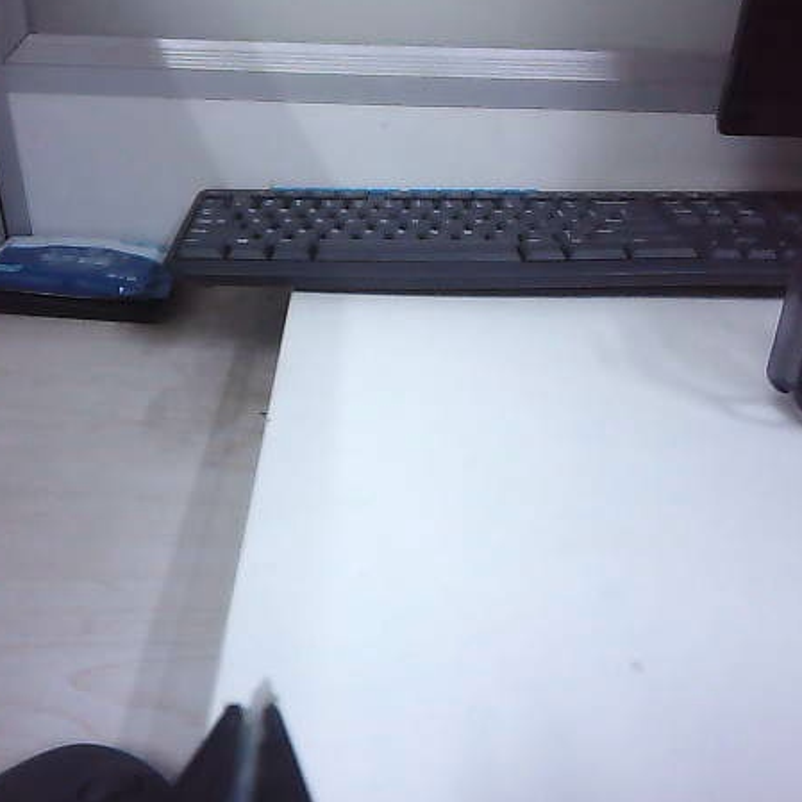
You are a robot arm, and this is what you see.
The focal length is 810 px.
In the approach direction, what's the distance between the fingertips and the keyboard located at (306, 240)? Give it in inches. A rough figure will do. Tell me briefly.
Close to 15 inches.

